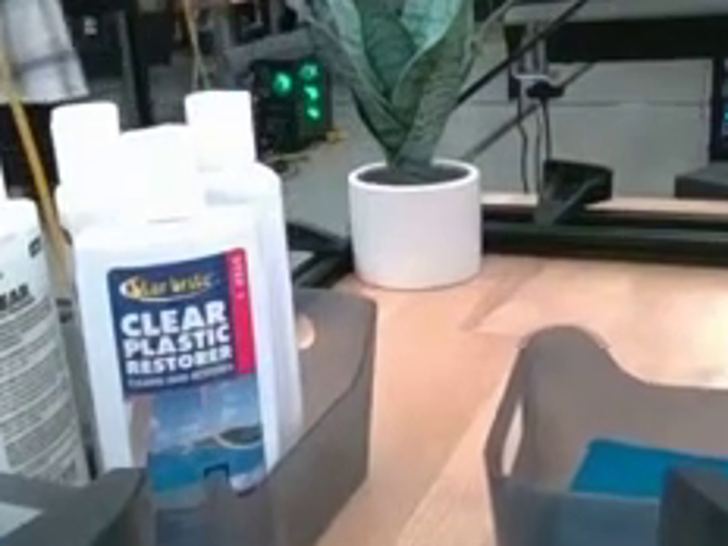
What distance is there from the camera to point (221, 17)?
4778 mm

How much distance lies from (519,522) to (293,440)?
0.358ft

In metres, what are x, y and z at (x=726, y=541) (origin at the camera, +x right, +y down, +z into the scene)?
(0.033, 0.024, 0.092)

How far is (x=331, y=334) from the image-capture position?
483mm

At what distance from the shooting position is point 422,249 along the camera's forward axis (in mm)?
713

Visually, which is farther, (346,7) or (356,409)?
(346,7)

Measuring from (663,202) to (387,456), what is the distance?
0.435 meters

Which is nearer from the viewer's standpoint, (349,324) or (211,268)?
(211,268)

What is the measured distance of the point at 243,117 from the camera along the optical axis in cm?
41.2

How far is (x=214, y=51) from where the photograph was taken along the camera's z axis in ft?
16.006

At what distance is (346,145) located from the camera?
497.2 cm

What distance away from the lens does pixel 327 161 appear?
4.718m

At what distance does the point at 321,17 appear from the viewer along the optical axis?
720 mm

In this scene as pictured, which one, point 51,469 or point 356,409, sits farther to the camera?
point 356,409

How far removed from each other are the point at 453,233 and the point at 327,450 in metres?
0.329

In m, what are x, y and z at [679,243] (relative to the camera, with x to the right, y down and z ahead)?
(0.223, -0.020, 0.737)

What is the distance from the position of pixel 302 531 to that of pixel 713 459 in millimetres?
168
